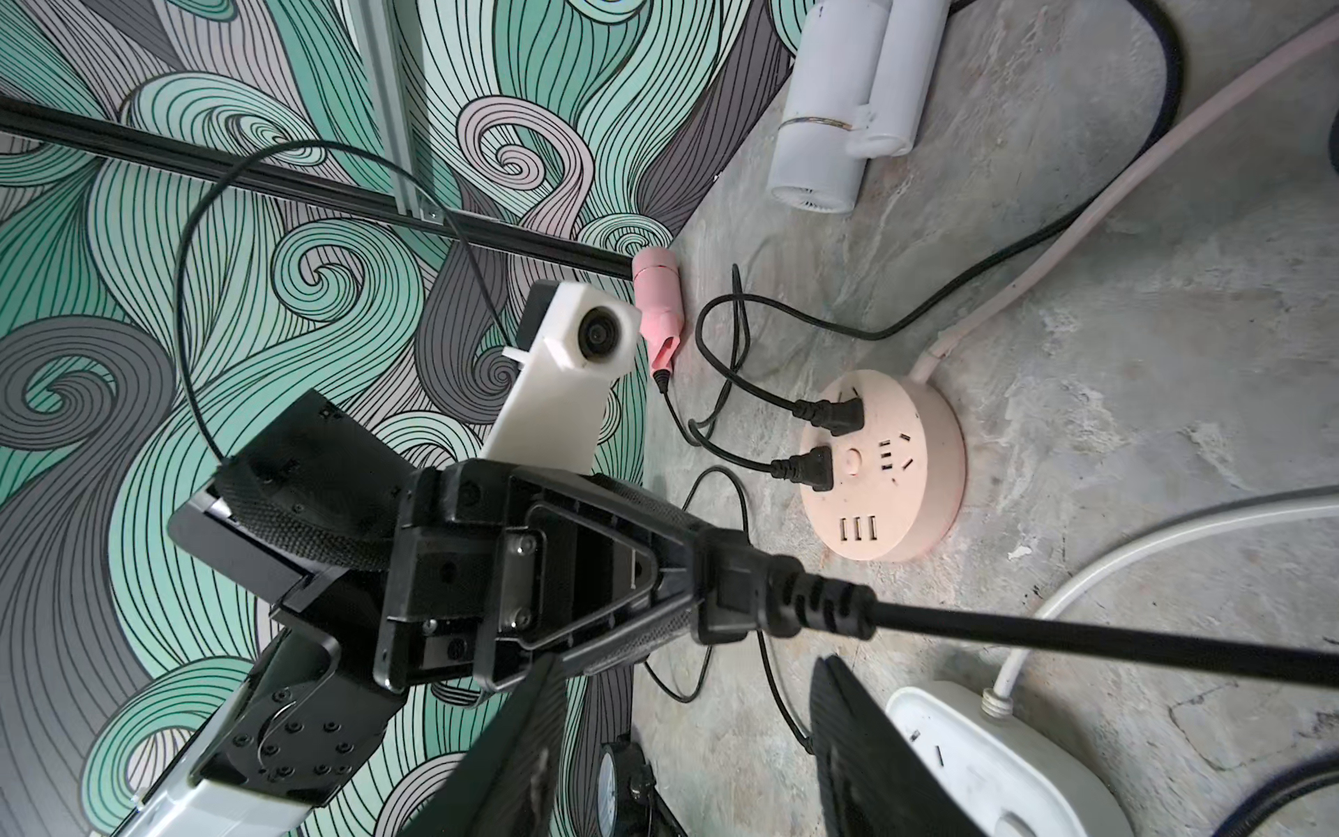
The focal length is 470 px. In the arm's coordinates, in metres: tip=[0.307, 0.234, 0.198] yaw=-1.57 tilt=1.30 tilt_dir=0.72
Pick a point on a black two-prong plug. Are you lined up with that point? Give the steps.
Black two-prong plug: at (731, 586)
Where the gripper would land, going straight down: (1197, 648)
Error right in the picture ≈ -0.010 m
Error up in the picture ≈ 0.017 m
Picture right, in the arm's axes = (cos(yaw), sin(yaw)) = (cos(-1.57), sin(-1.57)) = (0.001, -1.000)
Picture up, in the arm's axes = (-sin(yaw), cos(yaw)) = (1.000, 0.001)
Move = error right * picture right + error up * picture up = -0.010 * (0.001, -1.000) + 0.017 * (1.000, 0.001) = (0.017, 0.010) m
New position = tip + move = (0.307, 0.234) + (0.017, 0.010) = (0.324, 0.244) m
Length of the move = sqrt(0.017^2 + 0.010^2) = 0.01972 m
Lined up (within 0.02 m)? 0.01972 < 0.02, so yes
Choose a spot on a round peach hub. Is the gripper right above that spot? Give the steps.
Round peach hub: at (884, 464)
Where the gripper would land, going straight down: (1197, 648)
Error right in the picture ≈ -0.097 m
Error up in the picture ≈ 0.081 m
Picture right, in the arm's axes = (cos(yaw), sin(yaw)) = (cos(-1.57), sin(-1.57)) = (0.001, -1.000)
Picture up, in the arm's axes = (-sin(yaw), cos(yaw)) = (1.000, 0.001)
Move = error right * picture right + error up * picture up = -0.097 * (0.001, -1.000) + 0.081 * (1.000, 0.001) = (0.081, 0.097) m
New position = tip + move = (0.307, 0.234) + (0.081, 0.097) = (0.388, 0.331) m
Length of the move = sqrt(0.081^2 + 0.097^2) = 0.126 m
Lined up (within 0.02 m)? 0.126 >= 0.02, so no
